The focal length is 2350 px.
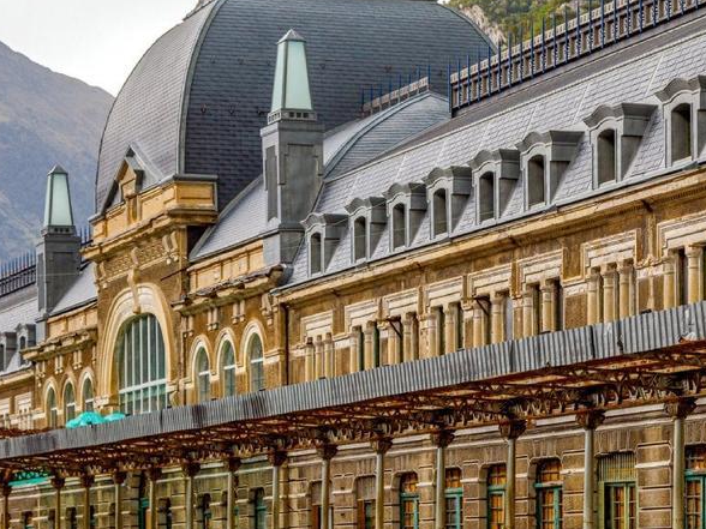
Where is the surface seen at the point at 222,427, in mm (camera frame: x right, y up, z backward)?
(-2940, -3688, -52961)

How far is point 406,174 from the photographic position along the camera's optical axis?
63360mm

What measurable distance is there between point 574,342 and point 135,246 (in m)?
42.0

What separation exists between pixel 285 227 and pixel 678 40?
19311 mm

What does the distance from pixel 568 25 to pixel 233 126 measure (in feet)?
61.3

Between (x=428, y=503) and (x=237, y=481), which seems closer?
(x=428, y=503)

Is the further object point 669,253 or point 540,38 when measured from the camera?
point 540,38

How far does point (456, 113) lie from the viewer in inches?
2653

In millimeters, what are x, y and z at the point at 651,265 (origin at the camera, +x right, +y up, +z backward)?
(6169, -23, -48989)

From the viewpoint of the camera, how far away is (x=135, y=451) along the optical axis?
63.1 metres

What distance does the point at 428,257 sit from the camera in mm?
58650

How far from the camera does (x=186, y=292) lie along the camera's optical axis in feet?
243

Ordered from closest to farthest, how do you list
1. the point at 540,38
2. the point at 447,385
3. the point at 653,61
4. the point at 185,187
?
the point at 447,385 < the point at 653,61 < the point at 540,38 < the point at 185,187

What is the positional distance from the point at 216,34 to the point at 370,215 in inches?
716

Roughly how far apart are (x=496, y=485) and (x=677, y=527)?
1769 cm

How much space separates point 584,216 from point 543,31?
40.3ft

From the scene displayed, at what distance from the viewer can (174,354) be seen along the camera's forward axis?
75338 millimetres

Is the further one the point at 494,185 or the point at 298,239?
the point at 298,239

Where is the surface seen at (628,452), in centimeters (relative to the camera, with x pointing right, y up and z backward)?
(583, -399, -5017)

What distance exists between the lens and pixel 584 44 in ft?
196

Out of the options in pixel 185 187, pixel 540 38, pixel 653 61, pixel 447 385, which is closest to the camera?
pixel 447 385

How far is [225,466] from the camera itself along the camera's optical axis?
70.9 meters

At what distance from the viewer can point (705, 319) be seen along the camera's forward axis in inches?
1364
